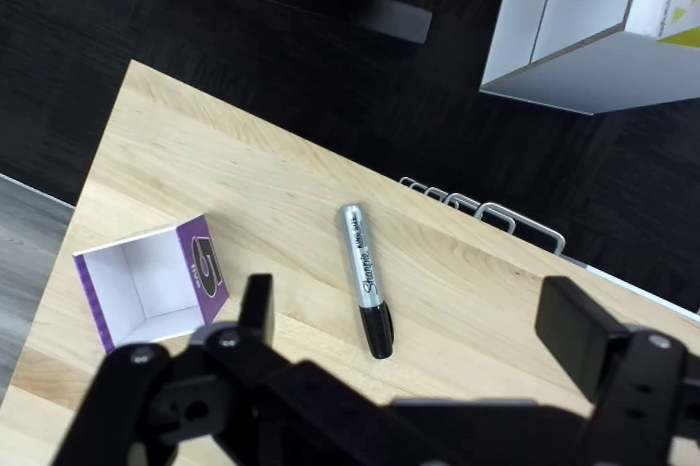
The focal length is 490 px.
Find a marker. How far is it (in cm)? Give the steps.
Location: (365, 268)
Opposite edges: (348, 205), (386, 357)
Apparent size = sqrt((386 - 348)**2 + (357 - 205)**2) = 157 px
Physical size ~ 13.7 cm
Distance from the camera = focal length * physical size / apparent size = 490 * 13.7 / 157 = 42.8 cm
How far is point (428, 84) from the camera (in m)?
1.251
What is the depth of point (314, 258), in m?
0.437
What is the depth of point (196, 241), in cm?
39.0
